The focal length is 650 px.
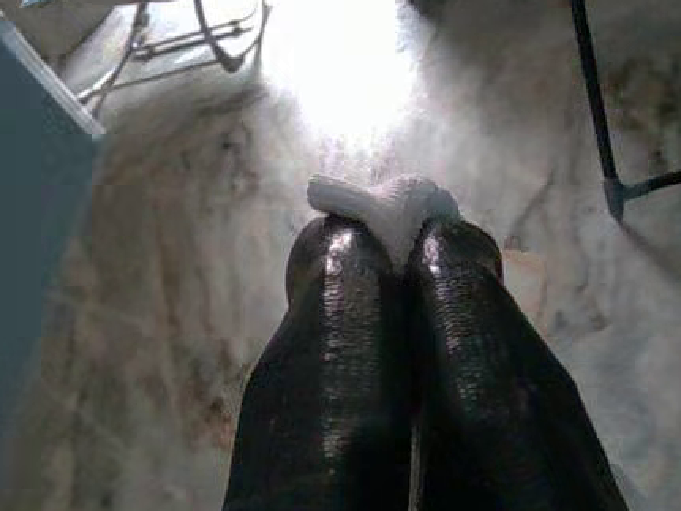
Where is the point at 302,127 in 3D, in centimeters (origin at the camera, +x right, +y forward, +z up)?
(-6.9, 114.8, 23.2)

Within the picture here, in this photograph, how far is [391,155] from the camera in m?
1.028

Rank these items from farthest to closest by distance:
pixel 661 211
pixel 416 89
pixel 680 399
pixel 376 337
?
pixel 416 89 > pixel 661 211 > pixel 680 399 > pixel 376 337

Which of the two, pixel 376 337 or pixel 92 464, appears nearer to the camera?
pixel 376 337

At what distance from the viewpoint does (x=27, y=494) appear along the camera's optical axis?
87.5 centimetres

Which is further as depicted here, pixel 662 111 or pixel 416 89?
pixel 416 89

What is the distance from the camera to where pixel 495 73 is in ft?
3.509

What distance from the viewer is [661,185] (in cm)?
79.4

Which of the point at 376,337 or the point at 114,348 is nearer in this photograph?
the point at 376,337

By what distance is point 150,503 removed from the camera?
81.1cm

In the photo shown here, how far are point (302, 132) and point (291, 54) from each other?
0.866ft

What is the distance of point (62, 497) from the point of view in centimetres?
85.4

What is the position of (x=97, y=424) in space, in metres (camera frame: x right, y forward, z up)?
(-0.335, 0.902, -0.232)

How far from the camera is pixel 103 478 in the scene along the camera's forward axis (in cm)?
85.1

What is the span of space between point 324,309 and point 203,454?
2.671 ft

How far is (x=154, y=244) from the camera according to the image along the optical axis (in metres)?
1.082

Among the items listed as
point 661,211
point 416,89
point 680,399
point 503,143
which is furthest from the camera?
point 416,89

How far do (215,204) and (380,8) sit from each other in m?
0.573

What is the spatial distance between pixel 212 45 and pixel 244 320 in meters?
0.586

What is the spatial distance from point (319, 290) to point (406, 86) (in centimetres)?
110.7

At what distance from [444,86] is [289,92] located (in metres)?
0.314

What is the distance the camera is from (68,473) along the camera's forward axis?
87.3 cm

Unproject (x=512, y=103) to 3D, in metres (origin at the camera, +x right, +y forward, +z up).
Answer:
(0.277, 1.011, 0.245)
